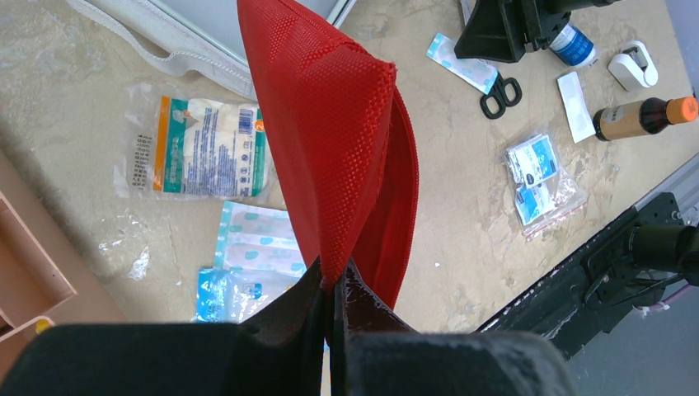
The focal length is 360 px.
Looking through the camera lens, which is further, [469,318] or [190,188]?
[469,318]

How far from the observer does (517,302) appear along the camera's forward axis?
1.430 ft

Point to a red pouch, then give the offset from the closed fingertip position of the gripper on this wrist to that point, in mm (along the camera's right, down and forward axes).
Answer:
(330, 124), offset (1, -47, -49)

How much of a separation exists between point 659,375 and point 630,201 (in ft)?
0.857

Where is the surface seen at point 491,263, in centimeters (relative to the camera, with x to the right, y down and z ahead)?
(16.4, 7.4, 42.4)

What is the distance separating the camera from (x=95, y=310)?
10.16 inches

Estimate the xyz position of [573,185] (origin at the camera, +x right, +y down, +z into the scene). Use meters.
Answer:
(0.281, -0.021, 0.452)

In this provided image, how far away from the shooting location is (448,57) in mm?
395

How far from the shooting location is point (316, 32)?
111mm

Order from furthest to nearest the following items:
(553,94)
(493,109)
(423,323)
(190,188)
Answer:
(553,94), (493,109), (423,323), (190,188)

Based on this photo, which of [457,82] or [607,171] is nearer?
[457,82]

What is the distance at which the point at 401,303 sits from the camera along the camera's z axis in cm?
38.4

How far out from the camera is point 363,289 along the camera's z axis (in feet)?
0.343

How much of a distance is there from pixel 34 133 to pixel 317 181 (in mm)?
295

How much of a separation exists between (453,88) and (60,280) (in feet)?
1.316

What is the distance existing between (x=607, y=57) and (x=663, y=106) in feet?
0.387

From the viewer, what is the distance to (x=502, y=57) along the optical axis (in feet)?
1.075

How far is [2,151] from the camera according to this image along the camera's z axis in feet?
0.876
